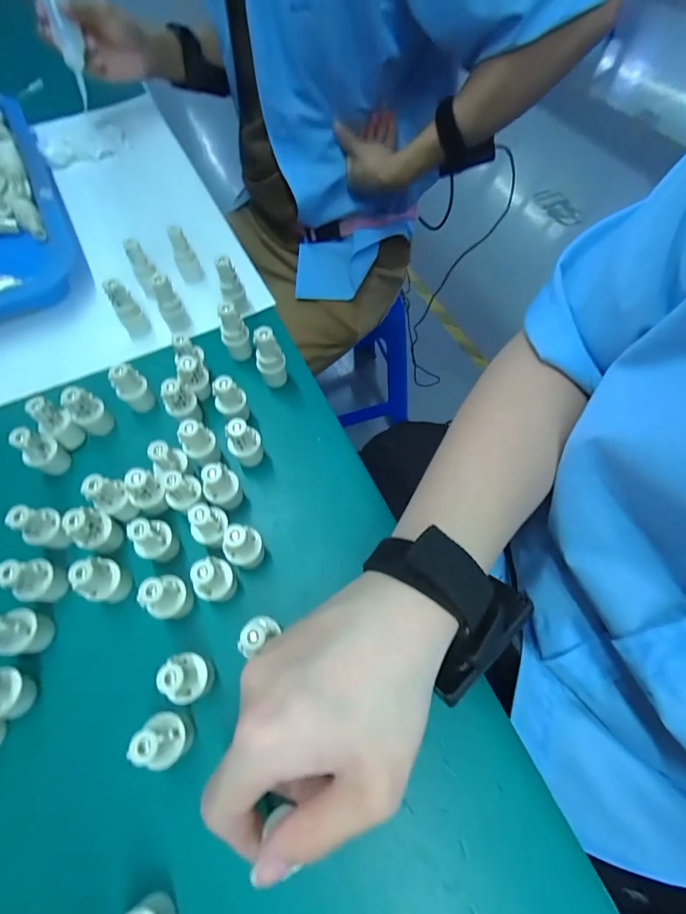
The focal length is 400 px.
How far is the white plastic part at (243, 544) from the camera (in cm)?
25.8
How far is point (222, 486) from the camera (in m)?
0.27
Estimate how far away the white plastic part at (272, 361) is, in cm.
32.3
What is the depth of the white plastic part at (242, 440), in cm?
29.4
